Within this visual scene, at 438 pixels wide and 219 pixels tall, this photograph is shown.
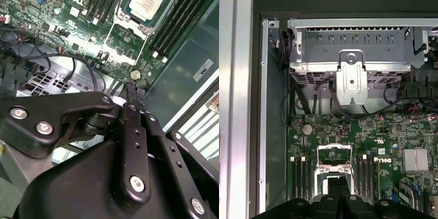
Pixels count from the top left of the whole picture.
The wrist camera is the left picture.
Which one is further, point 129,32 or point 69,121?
point 129,32

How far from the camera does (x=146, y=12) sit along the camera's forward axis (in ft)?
0.928

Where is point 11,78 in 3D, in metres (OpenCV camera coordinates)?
(-0.156, -0.050, 0.291)

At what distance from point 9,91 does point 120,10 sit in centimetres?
22.2

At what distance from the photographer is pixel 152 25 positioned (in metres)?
0.299

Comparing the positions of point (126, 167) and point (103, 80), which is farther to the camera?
point (103, 80)

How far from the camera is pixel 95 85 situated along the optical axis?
0.306 m

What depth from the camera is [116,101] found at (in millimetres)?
135

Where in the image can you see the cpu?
(147, 6)

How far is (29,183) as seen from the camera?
6.3 centimetres

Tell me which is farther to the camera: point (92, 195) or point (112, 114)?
point (112, 114)

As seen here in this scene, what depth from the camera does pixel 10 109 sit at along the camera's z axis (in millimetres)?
72

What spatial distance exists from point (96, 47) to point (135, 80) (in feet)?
0.324

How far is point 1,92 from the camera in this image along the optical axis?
0.299 metres

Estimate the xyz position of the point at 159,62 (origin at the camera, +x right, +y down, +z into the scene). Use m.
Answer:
(0.094, -0.088, 0.336)

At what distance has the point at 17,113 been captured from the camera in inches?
2.84

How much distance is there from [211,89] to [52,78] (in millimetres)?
294

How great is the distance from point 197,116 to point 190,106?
24.4 cm
